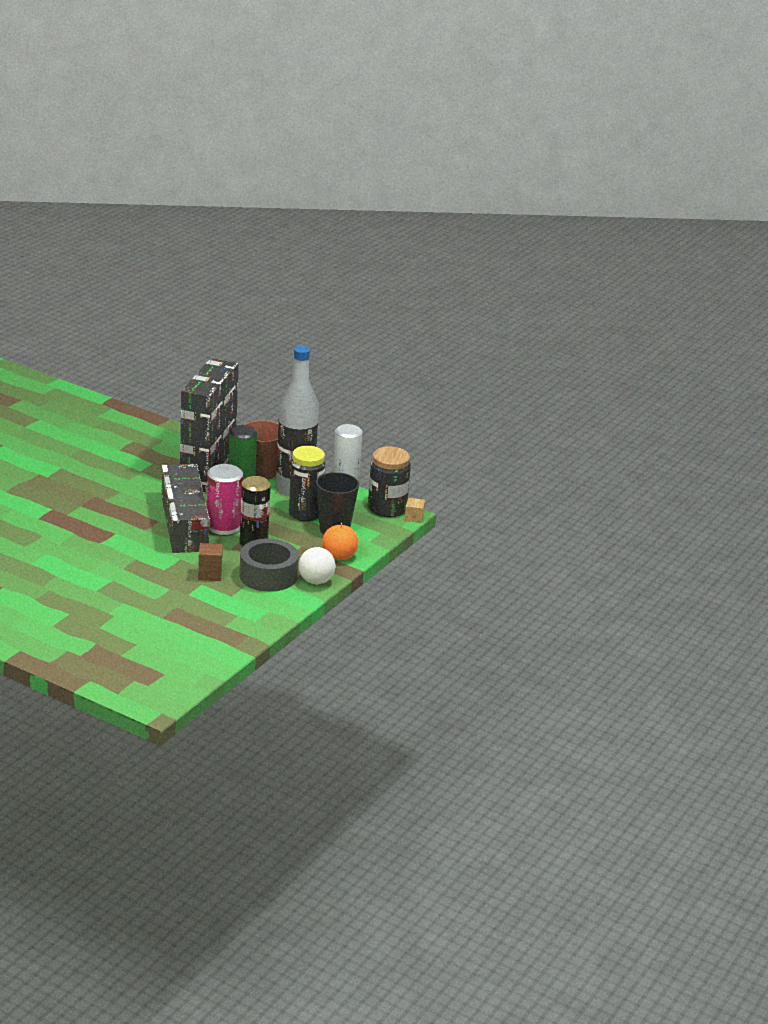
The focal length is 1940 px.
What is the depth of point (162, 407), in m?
5.532
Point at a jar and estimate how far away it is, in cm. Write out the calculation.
Location: (305, 482)
Edges: (304, 521), (309, 446)
Size in the image = sqrt((309 - 304)^2 + (521 - 446)^2) = 75 px
Real size: about 14.5 cm
Depth = focal length * real size / size in the image = 1940 * 14.5 / 75 = 375.1 cm
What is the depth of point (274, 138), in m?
6.807
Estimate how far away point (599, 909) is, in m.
3.802
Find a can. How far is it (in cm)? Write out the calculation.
Location: (347, 450)
Edges: (345, 472), (349, 424)
Size in the image = sqrt((349 - 345)^2 + (472 - 424)^2) = 48 px
Real size: about 9.4 cm
Depth = focal length * real size / size in the image = 1940 * 9.4 / 48 = 379.9 cm
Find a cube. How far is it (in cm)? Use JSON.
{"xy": [414, 510], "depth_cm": 372.6}
